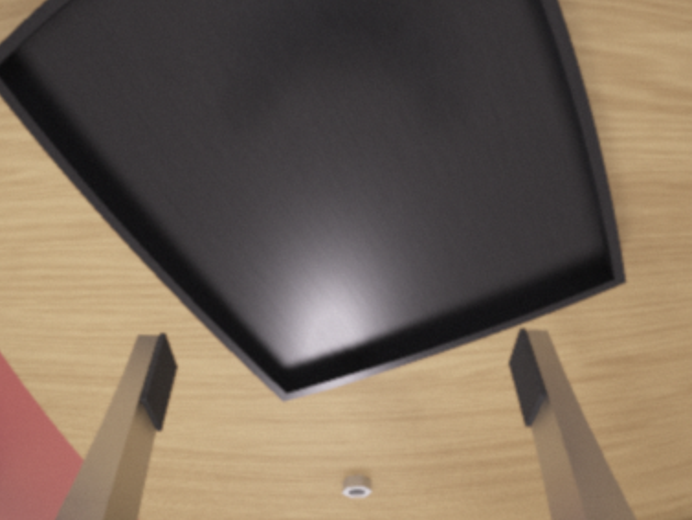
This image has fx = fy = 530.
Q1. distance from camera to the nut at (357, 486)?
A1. ~30.4 centimetres

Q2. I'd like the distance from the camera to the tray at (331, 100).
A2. ~15.0 centimetres

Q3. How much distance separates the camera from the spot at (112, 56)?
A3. ~13.8 centimetres

